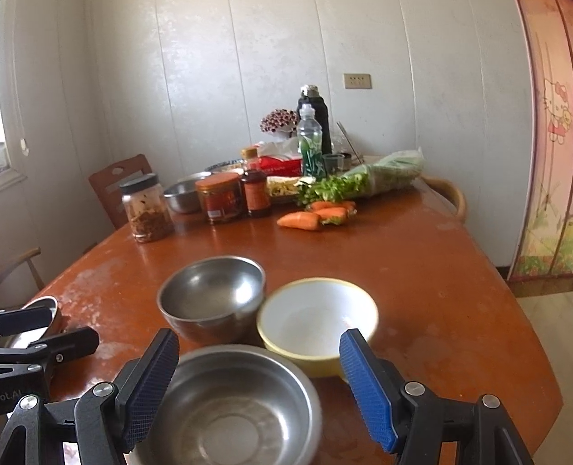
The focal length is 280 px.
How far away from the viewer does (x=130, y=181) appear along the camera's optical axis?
553 millimetres

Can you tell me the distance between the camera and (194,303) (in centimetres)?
30.3

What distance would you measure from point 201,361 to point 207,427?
2.34 inches

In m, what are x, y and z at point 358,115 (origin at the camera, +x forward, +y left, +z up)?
(1.186, -0.339, 0.544)

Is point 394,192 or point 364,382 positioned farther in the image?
point 394,192

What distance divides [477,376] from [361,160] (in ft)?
3.056

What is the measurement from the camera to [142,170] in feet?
4.519

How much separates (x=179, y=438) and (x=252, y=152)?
0.521m

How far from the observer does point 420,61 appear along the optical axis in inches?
39.95

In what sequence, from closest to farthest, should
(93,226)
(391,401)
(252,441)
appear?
(391,401) < (252,441) < (93,226)

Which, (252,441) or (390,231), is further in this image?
(390,231)

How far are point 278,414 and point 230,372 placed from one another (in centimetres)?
5.5

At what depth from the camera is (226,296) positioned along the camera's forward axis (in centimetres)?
31.0

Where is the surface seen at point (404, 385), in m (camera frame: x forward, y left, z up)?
(0.077, -0.040, -0.049)

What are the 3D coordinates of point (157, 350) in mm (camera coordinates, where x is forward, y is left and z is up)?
(92, 49, -44)

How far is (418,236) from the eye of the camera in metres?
0.469

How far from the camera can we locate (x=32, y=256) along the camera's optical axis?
2.548 feet

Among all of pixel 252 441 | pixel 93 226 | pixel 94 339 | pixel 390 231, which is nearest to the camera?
pixel 94 339

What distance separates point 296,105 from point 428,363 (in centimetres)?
121.3

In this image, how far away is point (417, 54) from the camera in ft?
3.288

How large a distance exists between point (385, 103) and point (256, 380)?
1274 millimetres

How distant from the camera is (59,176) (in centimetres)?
102.9

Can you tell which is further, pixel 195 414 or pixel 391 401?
pixel 195 414
